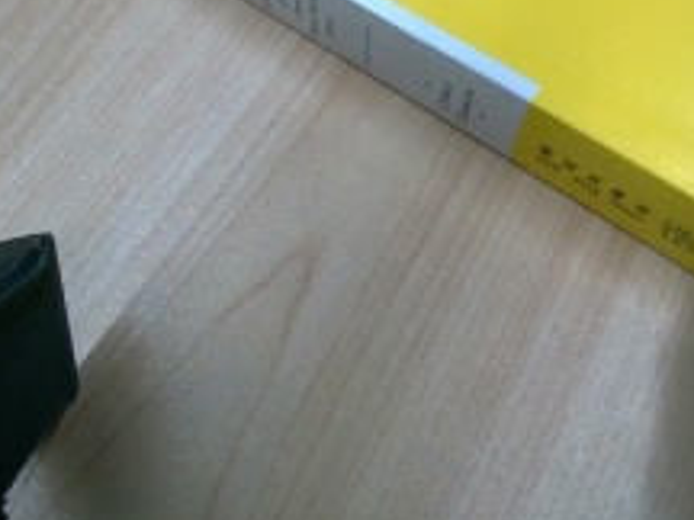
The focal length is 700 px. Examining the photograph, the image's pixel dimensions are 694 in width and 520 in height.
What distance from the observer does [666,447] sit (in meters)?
0.09

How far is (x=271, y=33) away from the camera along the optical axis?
0.12 metres

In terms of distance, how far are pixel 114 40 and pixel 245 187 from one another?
3.8cm

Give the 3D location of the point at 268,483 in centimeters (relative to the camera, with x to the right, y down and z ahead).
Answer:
(-1.0, 3.0, 9.2)

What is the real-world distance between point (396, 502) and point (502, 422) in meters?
0.02

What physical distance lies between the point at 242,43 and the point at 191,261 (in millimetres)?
41

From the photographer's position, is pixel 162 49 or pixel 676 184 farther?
pixel 162 49

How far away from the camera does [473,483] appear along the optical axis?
0.09 m

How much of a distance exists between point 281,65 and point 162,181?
0.094 ft

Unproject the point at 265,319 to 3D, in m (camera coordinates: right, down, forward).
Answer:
(-0.012, 0.009, 0.101)

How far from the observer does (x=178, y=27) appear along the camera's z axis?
123 millimetres

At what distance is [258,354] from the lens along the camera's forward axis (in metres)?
0.10

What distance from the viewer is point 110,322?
0.331ft

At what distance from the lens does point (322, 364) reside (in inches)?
3.87

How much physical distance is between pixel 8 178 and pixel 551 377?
8.8 cm

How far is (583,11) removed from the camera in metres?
0.10

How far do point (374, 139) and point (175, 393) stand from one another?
50 millimetres

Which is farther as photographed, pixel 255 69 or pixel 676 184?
pixel 255 69

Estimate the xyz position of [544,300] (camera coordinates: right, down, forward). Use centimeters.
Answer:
(2.9, 0.6, 10.2)

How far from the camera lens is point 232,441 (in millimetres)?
94
